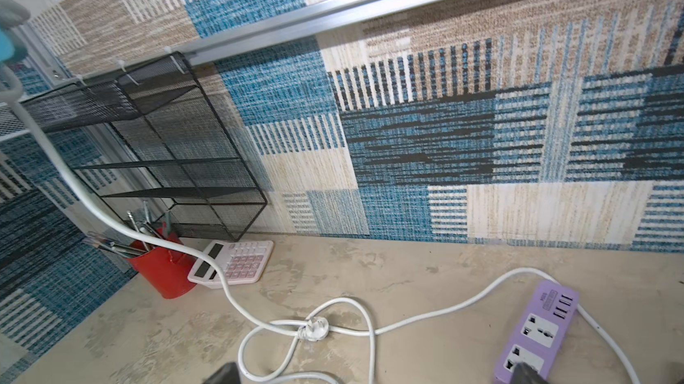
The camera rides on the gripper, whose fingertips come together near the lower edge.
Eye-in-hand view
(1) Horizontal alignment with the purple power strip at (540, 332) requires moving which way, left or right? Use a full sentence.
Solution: To reach the purple power strip at (540, 332), the hand has to go right.
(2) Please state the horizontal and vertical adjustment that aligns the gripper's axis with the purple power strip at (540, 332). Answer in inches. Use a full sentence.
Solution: To center the purple power strip at (540, 332) on the tool axis, the gripper moves 7.9 in right and 6.9 in down.
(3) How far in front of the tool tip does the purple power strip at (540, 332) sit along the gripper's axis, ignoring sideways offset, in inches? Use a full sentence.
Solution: Along the tool axis, the purple power strip at (540, 332) sits beyond the tool tip by 7.5 in.
